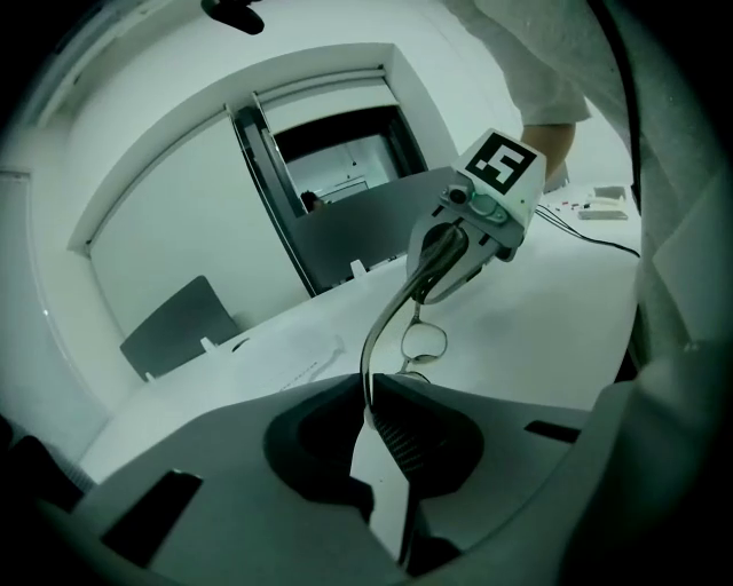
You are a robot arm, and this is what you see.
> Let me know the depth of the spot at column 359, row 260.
Approximately 578 mm
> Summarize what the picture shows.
A fisheye view from a gripper shows its dark jaws in front of a pair of glasses and another gripper-like device with a black and white marker, above a white table in an office-like room.
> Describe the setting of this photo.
It is an indoor room with pale walls, a long white table and dark divider panels.
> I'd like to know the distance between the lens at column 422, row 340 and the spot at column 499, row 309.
Approximately 119 mm
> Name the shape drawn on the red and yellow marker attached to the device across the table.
The marker is actually black and white, with a blocky, angular pattern on it.
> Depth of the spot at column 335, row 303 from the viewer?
Approximately 459 mm
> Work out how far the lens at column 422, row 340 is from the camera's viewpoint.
Approximately 222 mm
